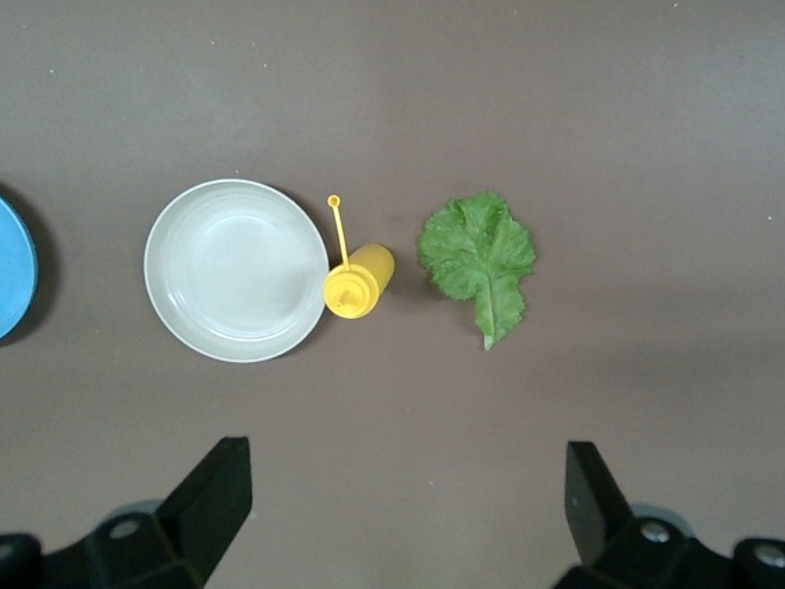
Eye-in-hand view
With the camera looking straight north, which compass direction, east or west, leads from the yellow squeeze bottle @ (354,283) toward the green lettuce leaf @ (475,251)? East.
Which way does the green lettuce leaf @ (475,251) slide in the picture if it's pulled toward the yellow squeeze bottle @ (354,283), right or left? Left.
